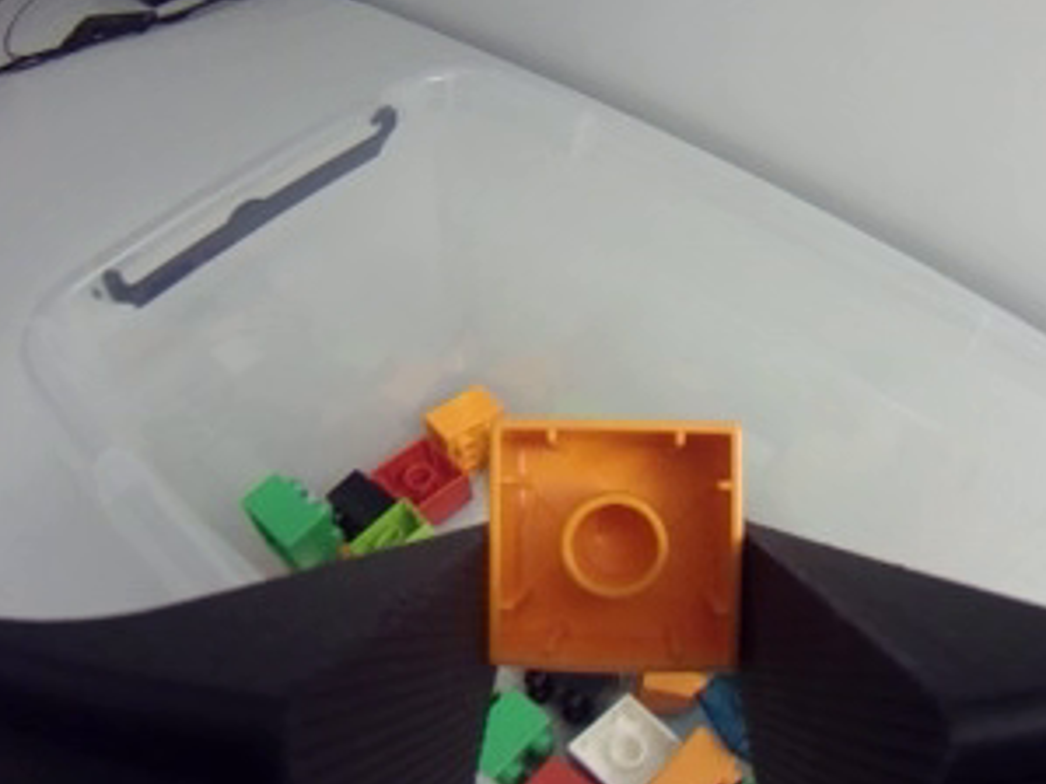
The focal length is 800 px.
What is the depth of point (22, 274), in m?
0.430
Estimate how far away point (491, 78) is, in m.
0.275
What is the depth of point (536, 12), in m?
0.619
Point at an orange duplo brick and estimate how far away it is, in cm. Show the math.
Position in the image: (613, 540)
Opposite edges: (615, 421), (615, 670)
Apparent span = 670 - 421 = 249 px
Actual span ≈ 3.1 cm
Distance from the camera = focal length * actual span / apparent span = 800 * 3.1 / 249 = 10.0 cm
